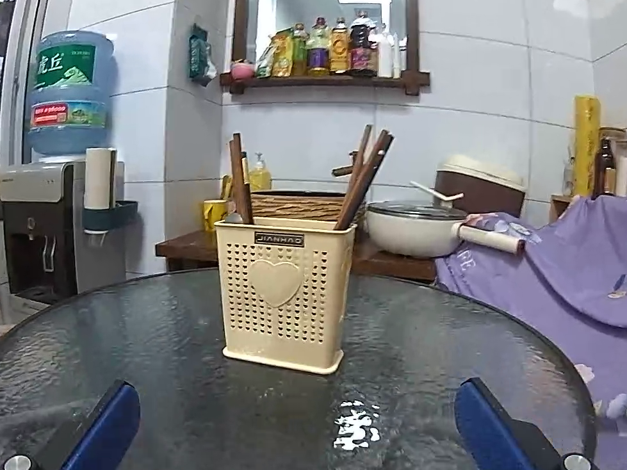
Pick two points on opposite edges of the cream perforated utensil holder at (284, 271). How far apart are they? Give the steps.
True span ≈ 13.4 cm
Edge pixels: (221, 287), (345, 299)
Span in pixels = √((345 − 221)² + (299 − 287)²) = 125 px
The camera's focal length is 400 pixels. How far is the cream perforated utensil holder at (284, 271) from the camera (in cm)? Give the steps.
Distance = focal length × true span / span in pixels = 400 × 13.4 / 125 = 42.9 cm
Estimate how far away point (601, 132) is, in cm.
95.4
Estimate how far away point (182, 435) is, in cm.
30.2
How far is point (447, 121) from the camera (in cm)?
127.0
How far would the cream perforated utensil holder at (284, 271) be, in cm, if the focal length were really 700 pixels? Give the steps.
Distance = focal length × true span / span in pixels = 700 × 13.4 / 125 = 75.0 cm
